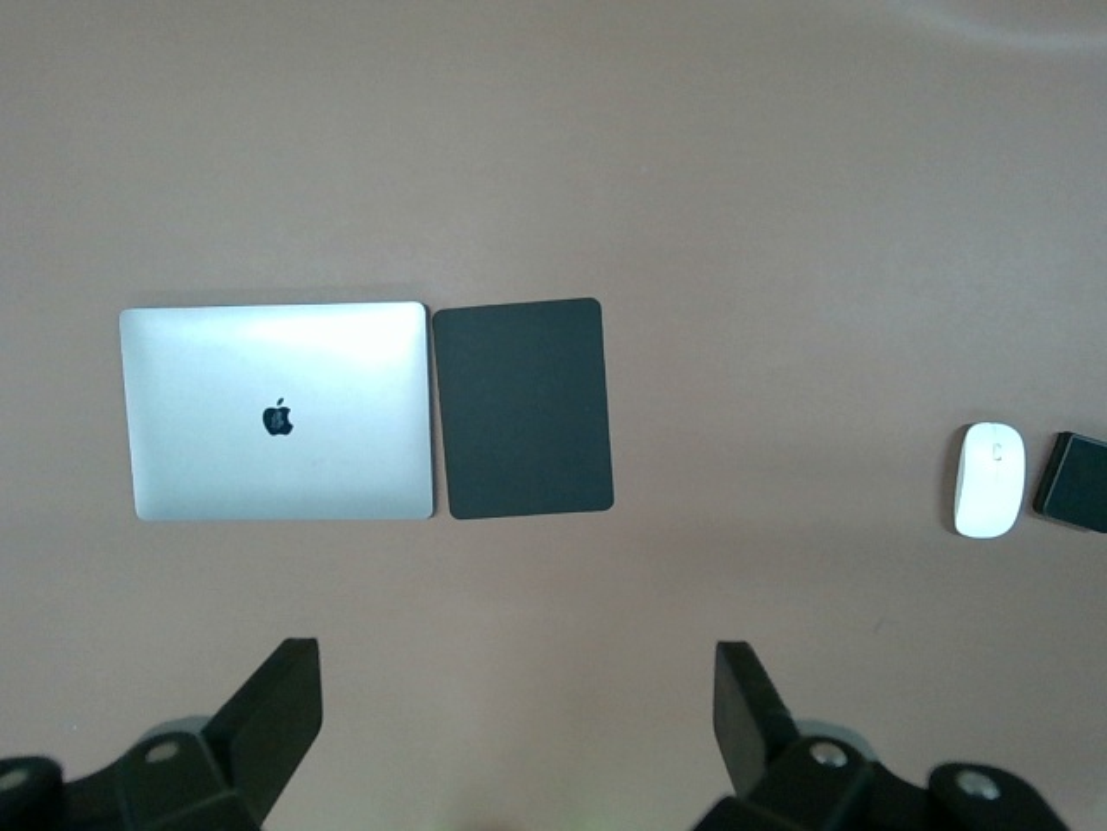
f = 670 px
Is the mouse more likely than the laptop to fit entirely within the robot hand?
yes
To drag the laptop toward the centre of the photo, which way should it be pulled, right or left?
right
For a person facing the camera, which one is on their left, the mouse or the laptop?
the mouse
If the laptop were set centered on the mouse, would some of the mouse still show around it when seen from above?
no
